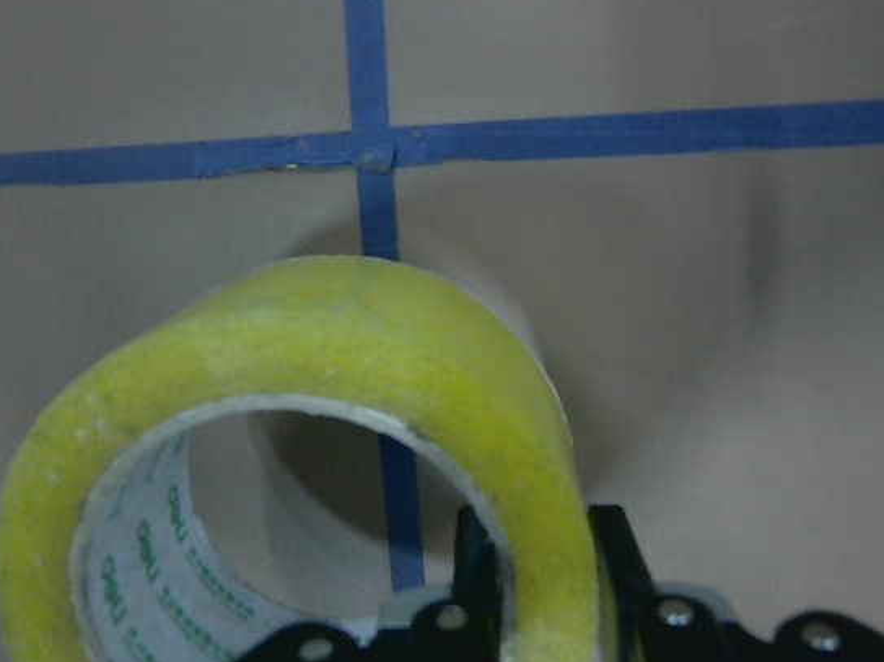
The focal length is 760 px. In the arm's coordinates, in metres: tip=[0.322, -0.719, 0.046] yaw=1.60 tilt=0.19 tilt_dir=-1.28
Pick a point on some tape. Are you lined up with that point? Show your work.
Tape: pixel (111, 576)
Where the gripper would land: (541, 554)
Gap right in the image ~ -0.076 m
Gap up in the image ~ 0.008 m, ignoring height (the point only appears below the landing spot because of the viewpoint)
Image right, in the arm's axes = (cos(yaw), sin(yaw)) = (cos(1.60), sin(1.60)) = (-0.029, 1.000)
Image up, in the arm's axes = (-sin(yaw), cos(yaw)) = (-1.000, -0.029)
Move = gap right * image right + gap up * image up = -0.076 * (-0.029, 1.000) + 0.008 * (-1.000, -0.029) = (-0.006, -0.076) m
Goal = tip + move = (0.322, -0.719) + (-0.006, -0.076) = (0.316, -0.795) m
Distance to move = sqrt((-0.006)**2 + (-0.076)**2) = 0.076 m
Lined up (within 0.02 m)? 0.076 >= 0.02, so no
